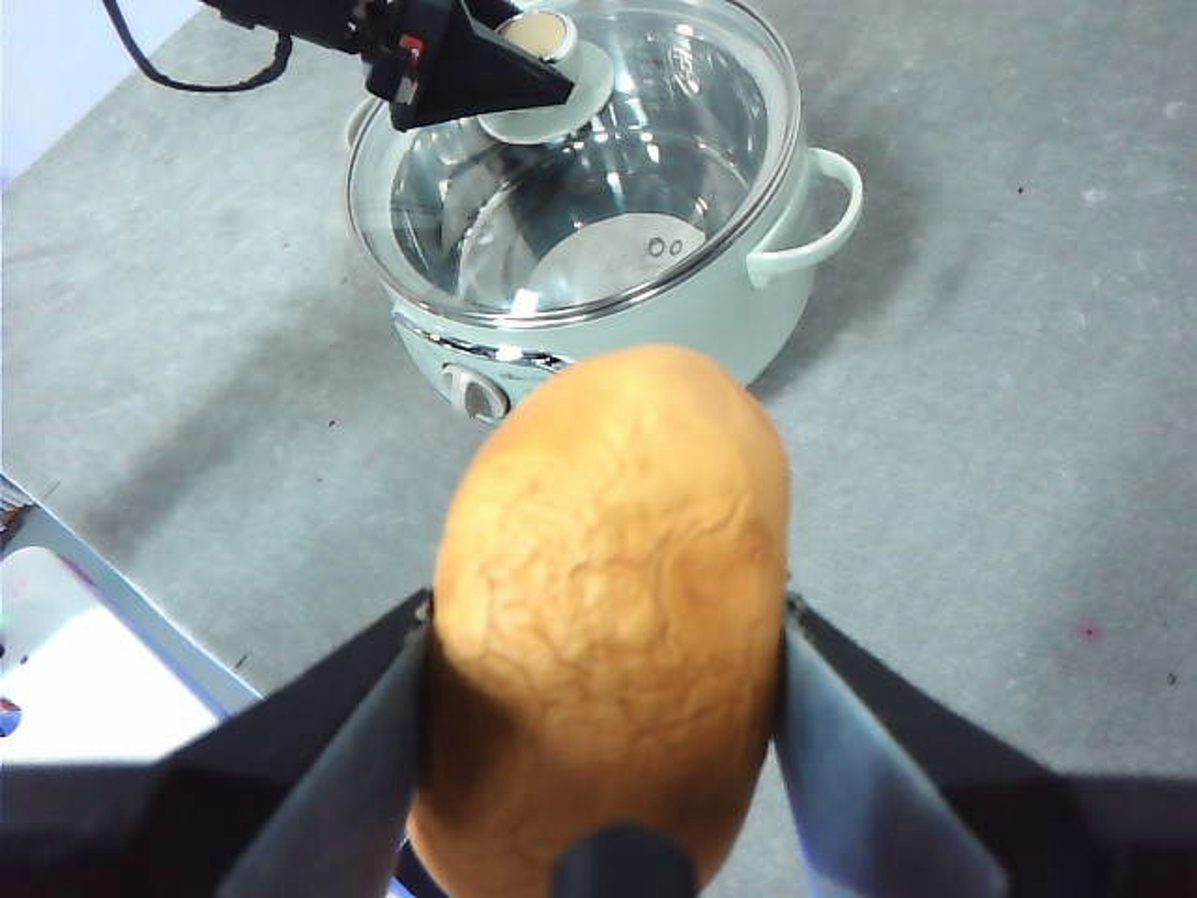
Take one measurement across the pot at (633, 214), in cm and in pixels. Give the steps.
Physical size ≈ 23.3 cm
Edges: (398, 334), (799, 101)
Apparent size = √((799 - 398)² + (334 - 101)²) = 464 px
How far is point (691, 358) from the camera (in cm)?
12.2
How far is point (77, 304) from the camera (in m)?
0.68
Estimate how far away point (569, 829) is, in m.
0.10
